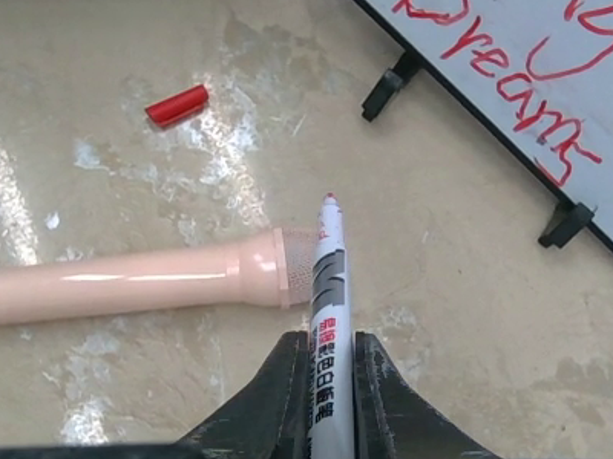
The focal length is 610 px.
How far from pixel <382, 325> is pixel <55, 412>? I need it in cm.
Around 20.0 centimetres.
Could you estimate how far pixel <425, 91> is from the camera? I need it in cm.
Maybe 43.5 centimetres.
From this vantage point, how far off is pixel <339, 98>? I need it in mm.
I'd say 427 millimetres.
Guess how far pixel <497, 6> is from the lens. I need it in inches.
14.3 inches or so.
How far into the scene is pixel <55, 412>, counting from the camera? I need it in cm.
Depth: 34.6 centimetres.
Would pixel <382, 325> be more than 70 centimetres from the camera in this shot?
No.
